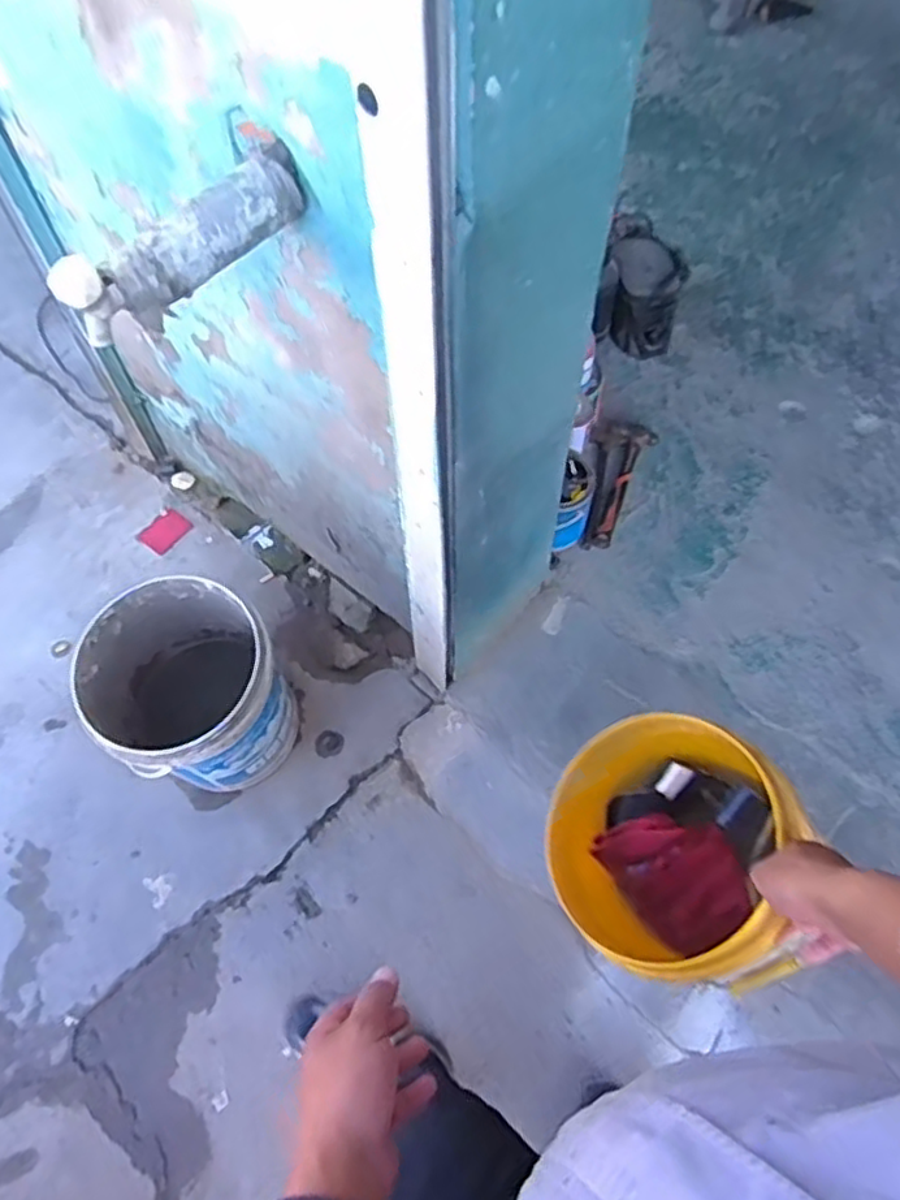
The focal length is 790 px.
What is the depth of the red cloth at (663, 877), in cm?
93.4
